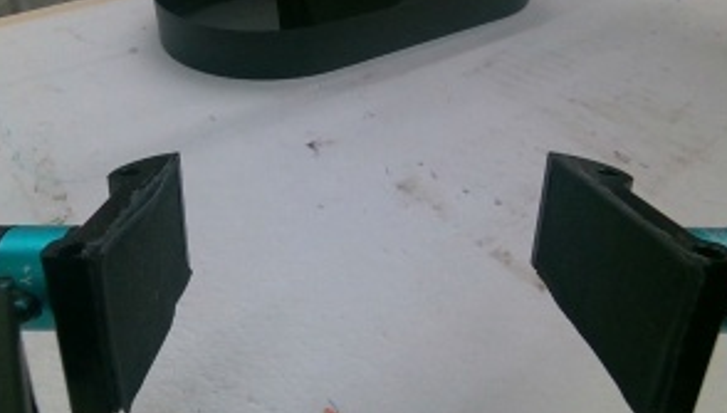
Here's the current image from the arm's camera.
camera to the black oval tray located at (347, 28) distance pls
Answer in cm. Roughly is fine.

In this image, the depth of the black oval tray located at (347, 28) is roughly 30 cm.

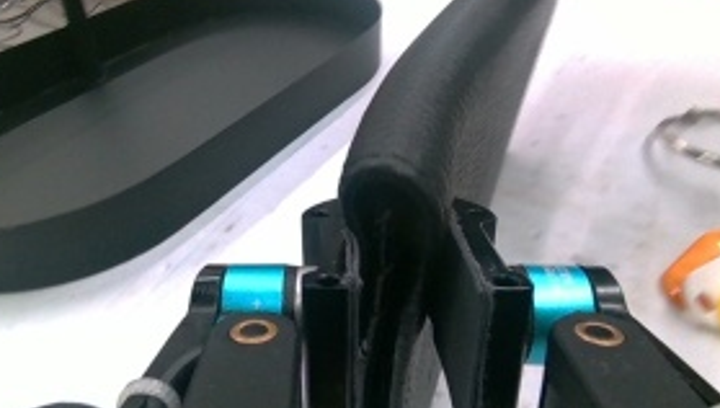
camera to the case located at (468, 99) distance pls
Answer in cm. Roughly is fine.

In this image, the depth of the case located at (468, 99) is roughly 11 cm.

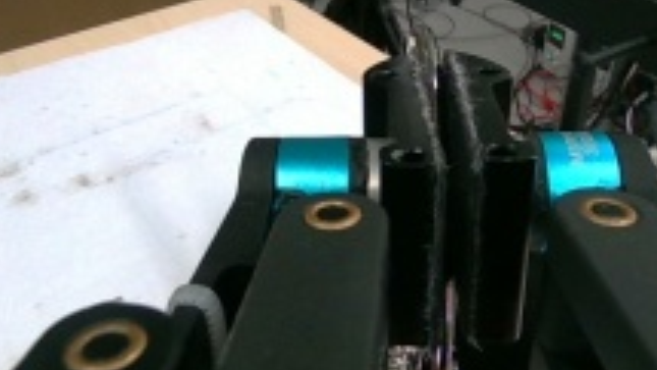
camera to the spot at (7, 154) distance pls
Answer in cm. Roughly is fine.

In this image, the depth of the spot at (7, 154) is roughly 50 cm.

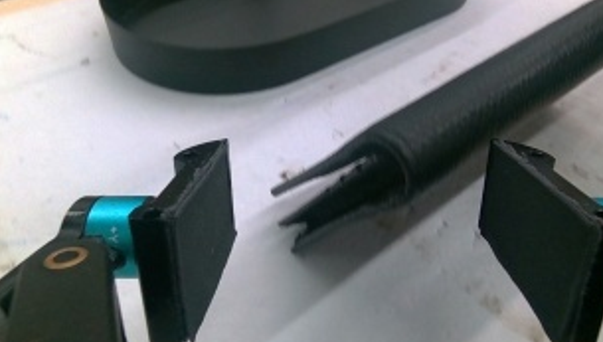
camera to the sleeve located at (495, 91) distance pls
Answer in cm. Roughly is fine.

In this image, the depth of the sleeve located at (495, 91) is roughly 11 cm.

